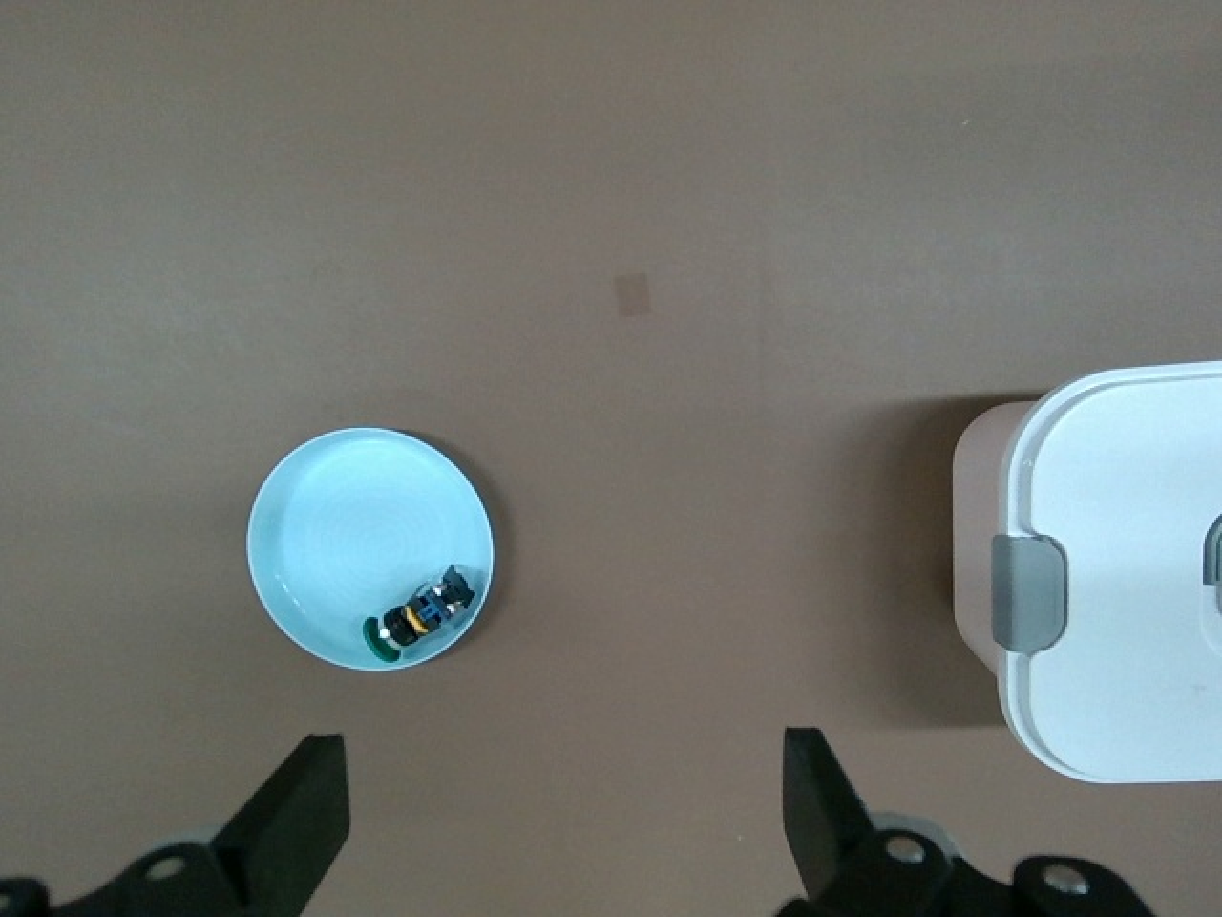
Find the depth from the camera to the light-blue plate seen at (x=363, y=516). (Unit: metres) Roughly 0.564 metres from the viewpoint.
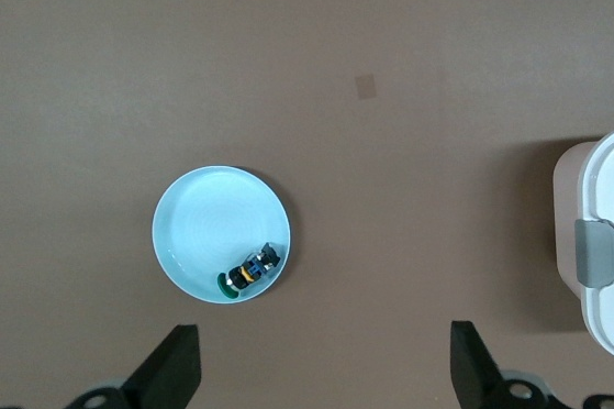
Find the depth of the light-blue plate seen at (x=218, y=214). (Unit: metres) Roughly 0.573 metres from the viewpoint.
